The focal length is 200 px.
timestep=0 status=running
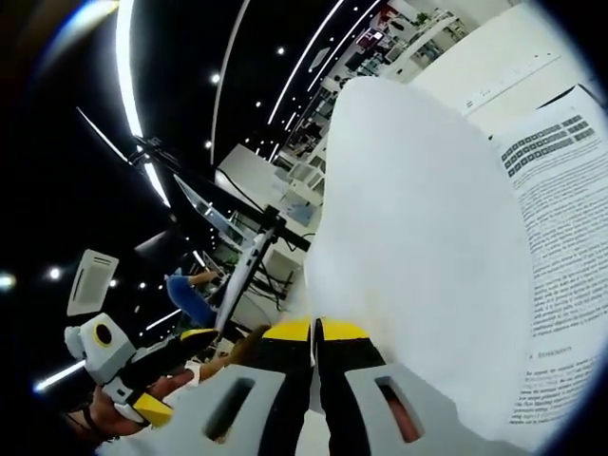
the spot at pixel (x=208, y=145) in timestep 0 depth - 3.44 metres
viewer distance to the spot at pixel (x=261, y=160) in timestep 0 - 4.49 metres
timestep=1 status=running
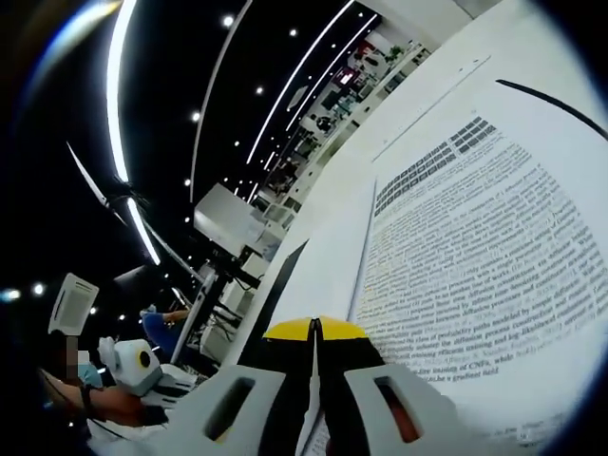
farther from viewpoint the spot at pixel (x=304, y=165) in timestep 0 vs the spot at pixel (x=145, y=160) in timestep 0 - The spot at pixel (x=304, y=165) in timestep 0
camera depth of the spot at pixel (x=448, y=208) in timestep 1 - 0.11 metres
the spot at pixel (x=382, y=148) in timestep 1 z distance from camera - 0.35 metres
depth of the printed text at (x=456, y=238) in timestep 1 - 0.09 metres
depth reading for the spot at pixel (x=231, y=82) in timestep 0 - 2.67 metres
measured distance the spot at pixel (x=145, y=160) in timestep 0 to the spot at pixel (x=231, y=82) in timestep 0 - 3.44 metres
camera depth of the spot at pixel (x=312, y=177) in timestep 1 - 2.61 metres
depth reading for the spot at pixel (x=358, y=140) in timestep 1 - 0.66 metres
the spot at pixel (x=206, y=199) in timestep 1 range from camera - 4.40 metres
